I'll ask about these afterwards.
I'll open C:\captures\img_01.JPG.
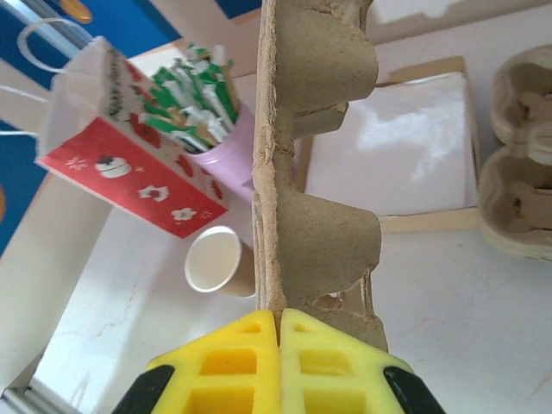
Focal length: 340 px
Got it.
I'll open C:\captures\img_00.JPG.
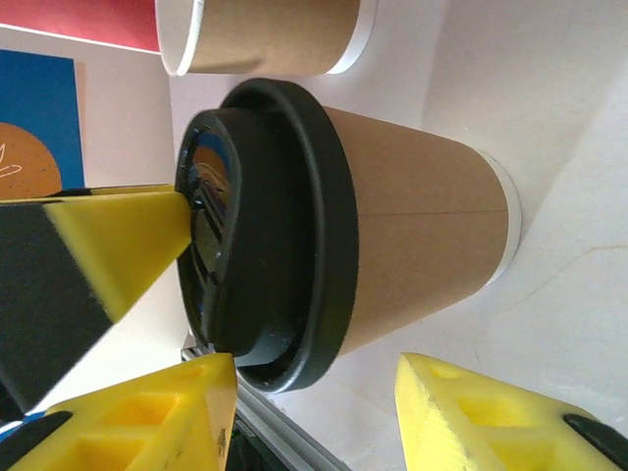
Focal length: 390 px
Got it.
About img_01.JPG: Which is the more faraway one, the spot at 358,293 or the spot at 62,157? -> the spot at 62,157
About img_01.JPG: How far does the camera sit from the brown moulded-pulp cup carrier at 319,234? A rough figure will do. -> about 11 centimeters
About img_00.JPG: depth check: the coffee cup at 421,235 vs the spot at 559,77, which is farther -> the spot at 559,77
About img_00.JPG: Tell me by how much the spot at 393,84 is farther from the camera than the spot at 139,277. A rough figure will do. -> about 8 centimeters
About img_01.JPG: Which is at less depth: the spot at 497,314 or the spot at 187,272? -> the spot at 497,314
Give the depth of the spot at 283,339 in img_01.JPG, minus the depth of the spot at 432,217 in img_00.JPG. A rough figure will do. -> -3 centimeters
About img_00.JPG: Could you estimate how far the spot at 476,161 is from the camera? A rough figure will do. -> about 13 centimeters
